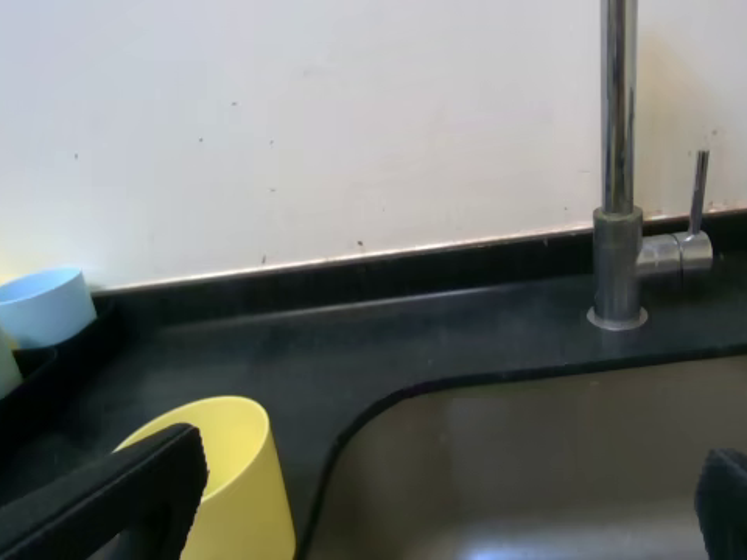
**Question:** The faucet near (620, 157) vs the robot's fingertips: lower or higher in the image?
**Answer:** The faucet near (620, 157) is higher in the image.

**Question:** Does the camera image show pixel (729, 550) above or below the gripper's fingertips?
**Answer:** Pixel (729, 550) appears below the gripper's fingertips in the camera image.

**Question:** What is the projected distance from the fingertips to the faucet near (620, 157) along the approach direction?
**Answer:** Looks like 30.3 centimeters.

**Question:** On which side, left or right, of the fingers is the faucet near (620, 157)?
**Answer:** That's right.

